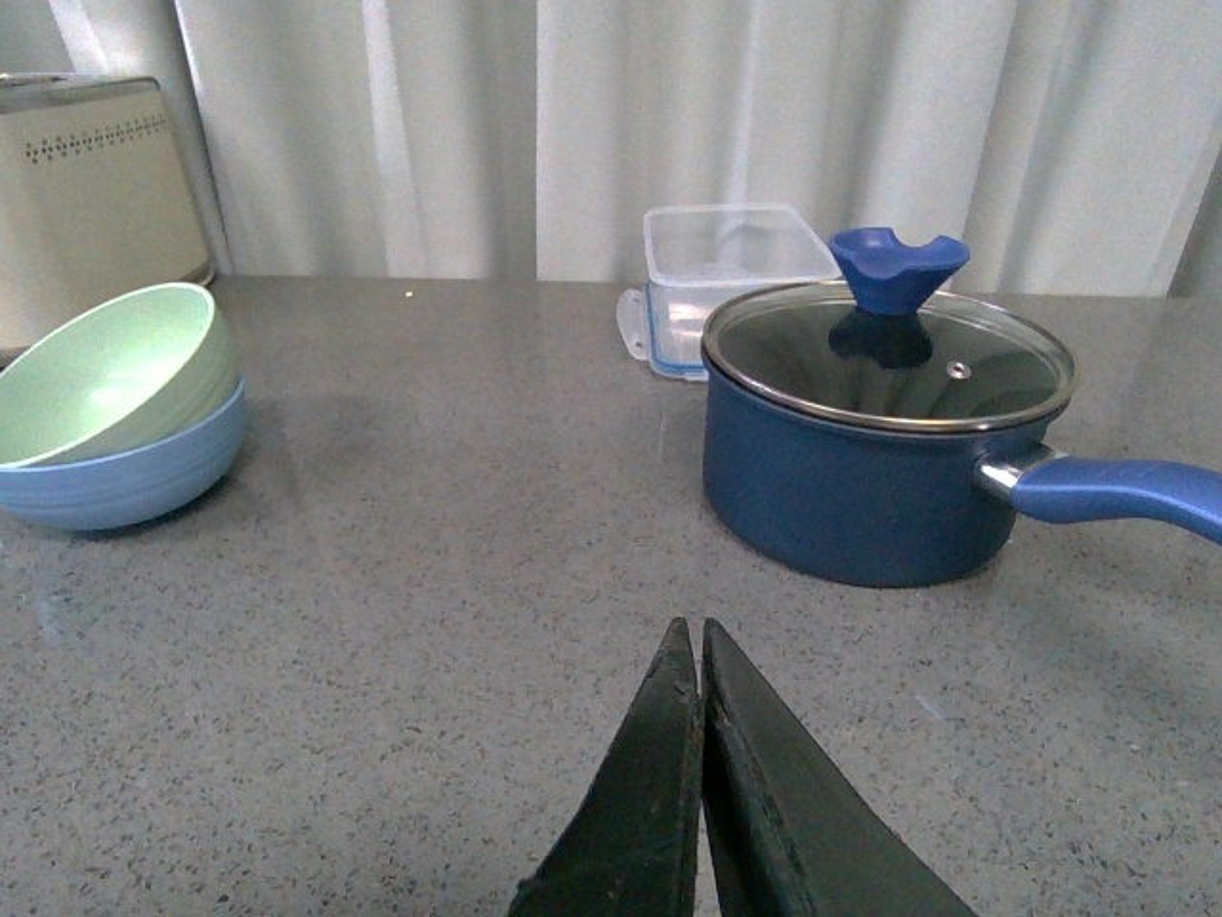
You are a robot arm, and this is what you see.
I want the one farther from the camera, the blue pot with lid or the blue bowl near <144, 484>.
The blue bowl.
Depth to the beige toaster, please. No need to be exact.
0.56 m.
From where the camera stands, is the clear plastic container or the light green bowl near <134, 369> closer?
The light green bowl.
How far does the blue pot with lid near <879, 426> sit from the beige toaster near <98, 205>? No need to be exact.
0.58 m.
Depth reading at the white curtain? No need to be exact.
0.64 m.
